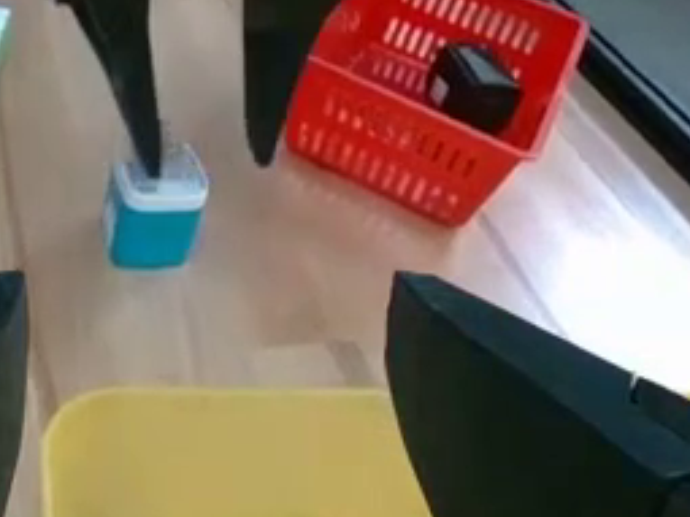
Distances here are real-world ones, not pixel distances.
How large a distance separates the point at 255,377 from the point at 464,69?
21.2 cm

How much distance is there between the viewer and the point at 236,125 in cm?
41.7

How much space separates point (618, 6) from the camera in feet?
9.14

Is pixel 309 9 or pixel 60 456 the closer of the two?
pixel 60 456

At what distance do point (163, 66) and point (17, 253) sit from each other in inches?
6.02

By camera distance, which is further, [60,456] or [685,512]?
[60,456]

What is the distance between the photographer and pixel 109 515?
24.1cm

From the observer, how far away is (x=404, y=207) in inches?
16.30

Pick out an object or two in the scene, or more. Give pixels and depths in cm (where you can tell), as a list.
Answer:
- red basket (434, 93)
- cube (155, 209): 31.2 cm

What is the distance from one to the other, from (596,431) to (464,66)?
0.40 m

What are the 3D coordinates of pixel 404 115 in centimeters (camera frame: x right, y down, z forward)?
(2.3, -6.0, 37.9)

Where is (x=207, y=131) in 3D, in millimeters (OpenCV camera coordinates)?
(-65, -59, 406)

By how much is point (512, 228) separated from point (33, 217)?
0.22 metres

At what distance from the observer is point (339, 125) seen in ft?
1.29

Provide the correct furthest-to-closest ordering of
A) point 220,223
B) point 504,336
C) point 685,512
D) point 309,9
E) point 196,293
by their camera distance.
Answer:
point 220,223
point 196,293
point 309,9
point 504,336
point 685,512

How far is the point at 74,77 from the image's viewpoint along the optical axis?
1.315ft

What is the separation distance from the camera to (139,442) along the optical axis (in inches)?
8.83

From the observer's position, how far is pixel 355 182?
1.353 ft
